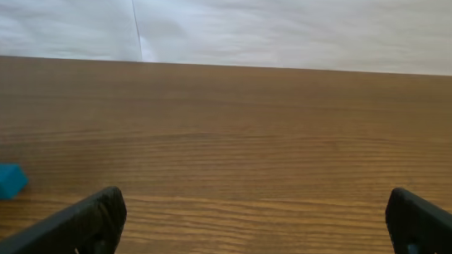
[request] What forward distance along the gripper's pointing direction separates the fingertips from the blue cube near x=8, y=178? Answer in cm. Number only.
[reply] 14.6
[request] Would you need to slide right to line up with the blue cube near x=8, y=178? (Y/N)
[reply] N.
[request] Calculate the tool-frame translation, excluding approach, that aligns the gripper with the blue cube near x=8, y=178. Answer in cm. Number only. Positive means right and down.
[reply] [-26.8, 12.0]
